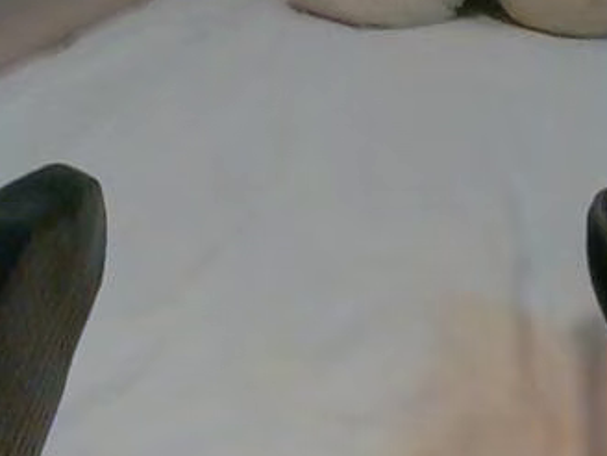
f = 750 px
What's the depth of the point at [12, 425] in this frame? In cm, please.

approximately 7.4 centimeters

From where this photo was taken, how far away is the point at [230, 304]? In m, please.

approximately 0.450 meters

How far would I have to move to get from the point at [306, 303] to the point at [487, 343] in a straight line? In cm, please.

approximately 10.5 centimeters

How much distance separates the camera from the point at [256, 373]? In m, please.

approximately 0.401 meters

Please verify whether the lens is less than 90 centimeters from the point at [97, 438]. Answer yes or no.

yes

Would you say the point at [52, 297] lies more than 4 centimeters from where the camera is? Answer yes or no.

yes

